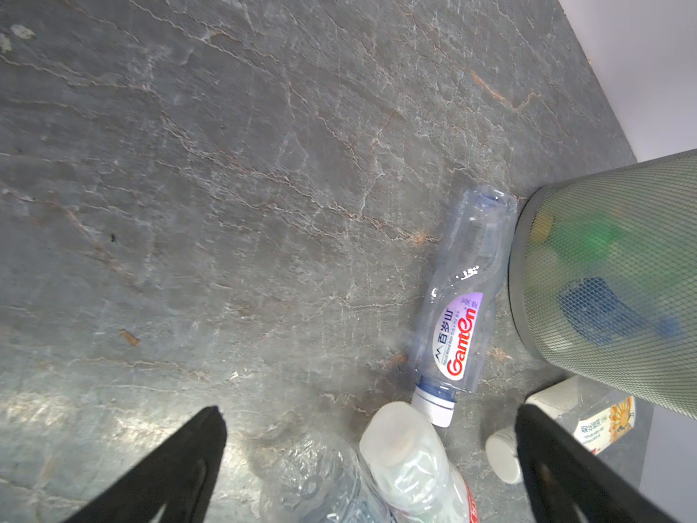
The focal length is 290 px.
The pink label near (x=458, y=318) is roughly 0.027m across.
The depth at the pink label near (x=458, y=318) is 0.219m.
